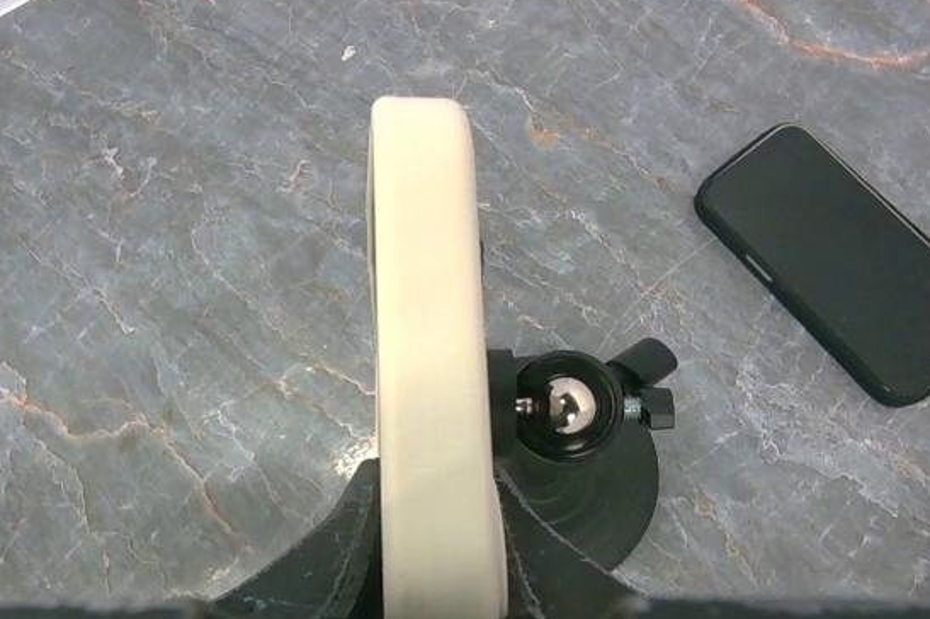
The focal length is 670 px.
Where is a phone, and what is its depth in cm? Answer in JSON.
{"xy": [884, 300], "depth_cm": 32.6}
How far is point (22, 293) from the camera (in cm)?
36.1
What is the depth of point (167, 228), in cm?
36.6
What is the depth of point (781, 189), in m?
0.343
